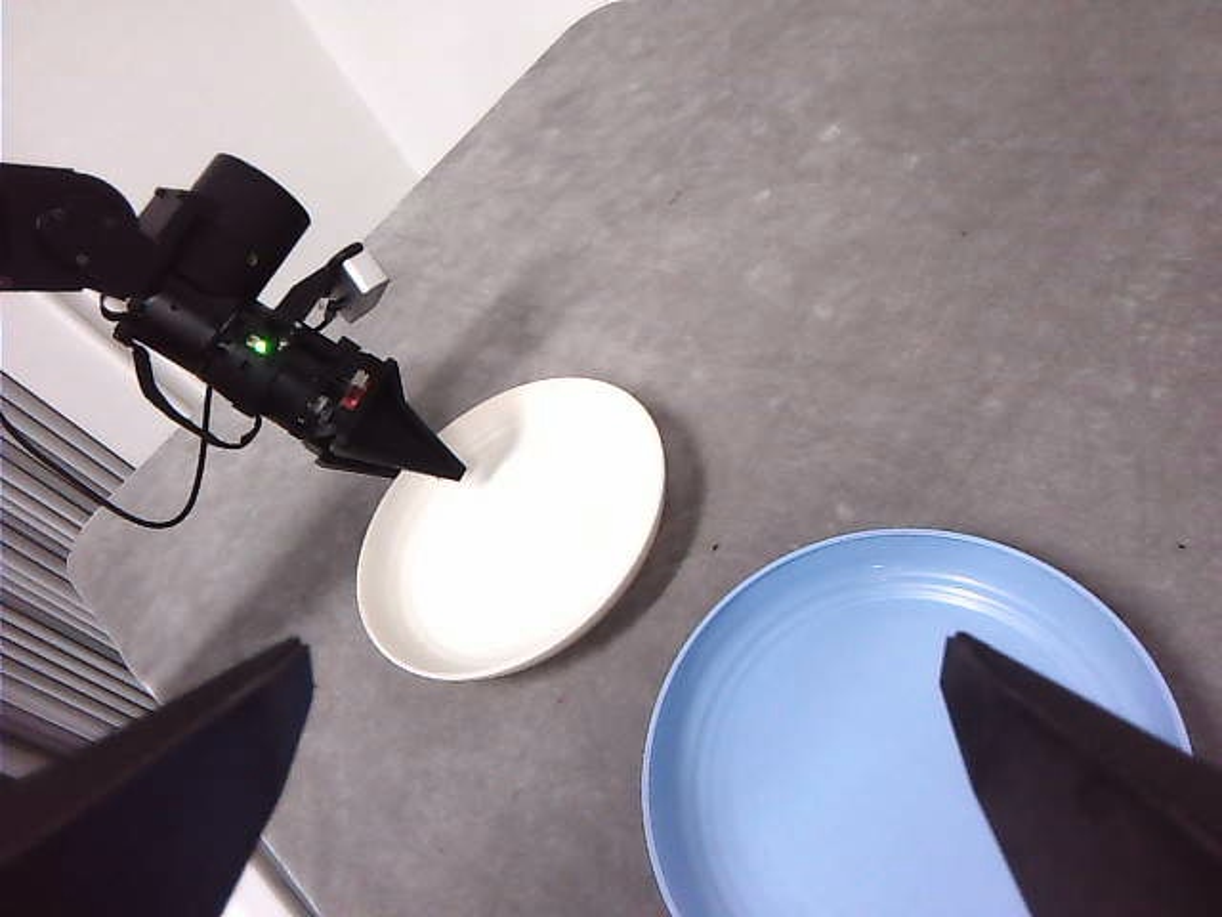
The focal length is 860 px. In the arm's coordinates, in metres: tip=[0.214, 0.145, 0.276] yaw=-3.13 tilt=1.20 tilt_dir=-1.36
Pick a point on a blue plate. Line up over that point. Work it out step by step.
Blue plate: at (804, 784)
Going straight down, the gripper lands: below the image
Error right in the image: about -0.039 m
Error up in the image: about 0.086 m
Image right, in the arm's axes = (cos(yaw), sin(yaw)) = (cos(-3.13), sin(-3.13)) = (-1.000, -0.012)
Image up, in the arm's axes = (-sin(yaw), cos(yaw)) = (0.012, -1.000)
Move = error right * image right + error up * image up = -0.039 * (-1.000, -0.012) + 0.086 * (0.012, -1.000) = (0.040, -0.086) m
New position = tip + move = (0.214, 0.145) + (0.040, -0.086) = (0.254, 0.059) m
Distance to move = sqrt(0.040^2 + (-0.086)^2) = 0.095 m
Lined up already (within 0.02 m)? 0.095 >= 0.02, so no
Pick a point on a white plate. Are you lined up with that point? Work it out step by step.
White plate: at (489, 568)
Going straight down, the gripper lands: below the image
Error right in the image: about -0.197 m
Error up in the image: about 0.234 m
Image right, in the arm's axes = (cos(yaw), sin(yaw)) = (cos(-3.13), sin(-3.13)) = (-1.000, -0.012)
Image up, in the arm's axes = (-sin(yaw), cos(yaw)) = (0.012, -1.000)
Move = error right * image right + error up * image up = -0.197 * (-1.000, -0.012) + 0.234 * (0.012, -1.000) = (0.200, -0.232) m
New position = tip + move = (0.214, 0.145) + (0.200, -0.232) = (0.414, -0.087) m
Distance to move = sqrt(0.200^2 + (-0.232)^2) = 0.306 m
Lined up (within 0.02 m)? 0.306 >= 0.02, so no
